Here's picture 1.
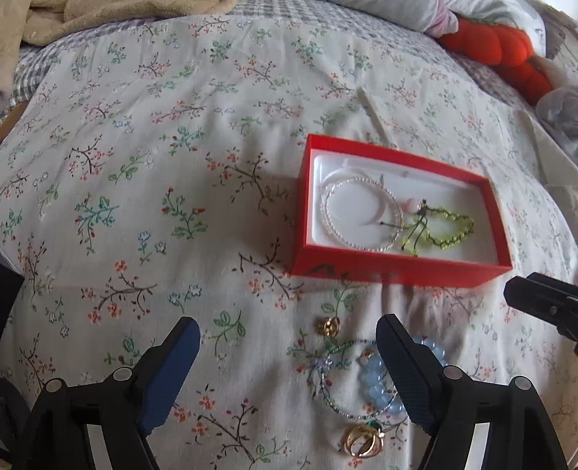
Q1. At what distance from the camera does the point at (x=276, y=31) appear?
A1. 12.1 inches.

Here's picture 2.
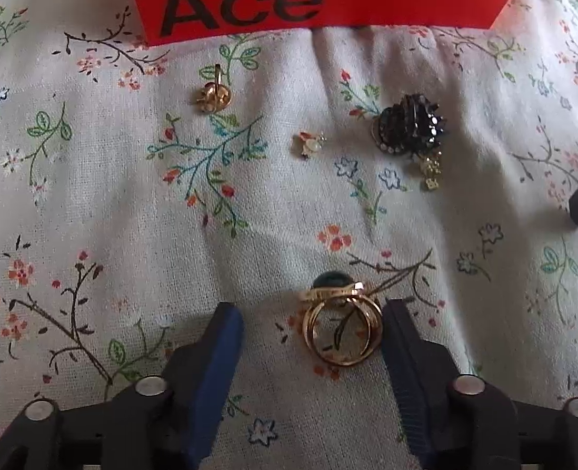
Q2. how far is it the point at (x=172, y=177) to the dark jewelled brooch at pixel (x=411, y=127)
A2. 3.6 inches.

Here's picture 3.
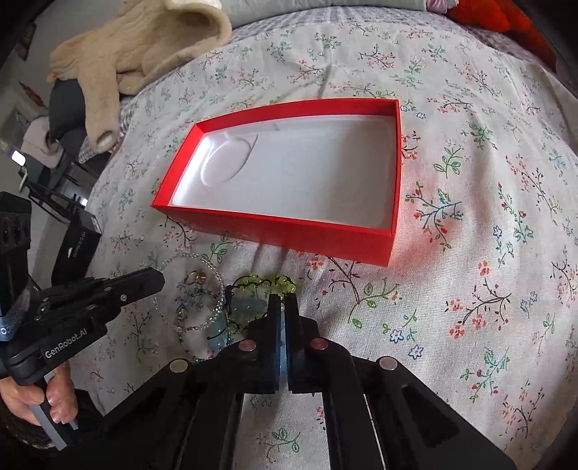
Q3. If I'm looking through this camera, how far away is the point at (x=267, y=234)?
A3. 5.5 inches.

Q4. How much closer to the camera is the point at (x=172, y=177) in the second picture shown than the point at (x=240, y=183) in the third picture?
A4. 0.9 inches.

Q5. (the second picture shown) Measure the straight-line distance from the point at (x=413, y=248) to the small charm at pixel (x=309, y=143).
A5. 2.2 inches.

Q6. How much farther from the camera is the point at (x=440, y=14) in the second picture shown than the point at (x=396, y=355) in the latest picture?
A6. 2.0 inches.

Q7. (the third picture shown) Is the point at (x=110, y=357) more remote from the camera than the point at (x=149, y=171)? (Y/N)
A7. N.

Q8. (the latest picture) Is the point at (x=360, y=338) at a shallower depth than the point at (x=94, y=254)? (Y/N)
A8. Y.

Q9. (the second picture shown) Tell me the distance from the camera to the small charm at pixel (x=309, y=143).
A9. 5.7 inches.

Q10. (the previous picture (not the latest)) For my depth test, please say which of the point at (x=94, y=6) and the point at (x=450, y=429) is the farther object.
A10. The point at (x=94, y=6).

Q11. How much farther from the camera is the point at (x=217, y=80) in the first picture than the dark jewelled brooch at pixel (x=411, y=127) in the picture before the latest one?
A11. 6.2 inches.

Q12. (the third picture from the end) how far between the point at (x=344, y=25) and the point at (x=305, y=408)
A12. 21.9 inches.

